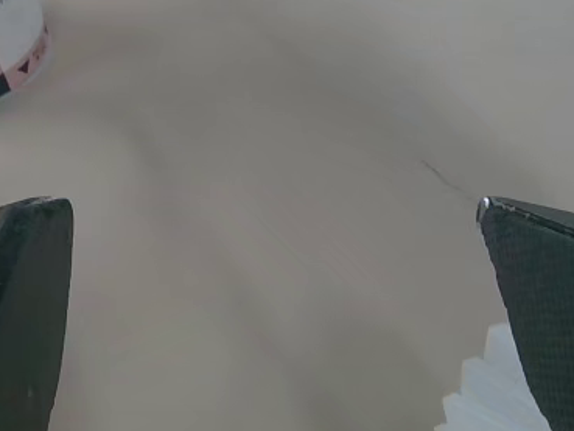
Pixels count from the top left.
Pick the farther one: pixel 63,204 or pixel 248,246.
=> pixel 248,246
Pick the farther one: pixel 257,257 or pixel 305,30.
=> pixel 305,30
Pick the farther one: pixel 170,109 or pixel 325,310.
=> pixel 170,109
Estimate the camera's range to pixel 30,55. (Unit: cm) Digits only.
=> 20.8
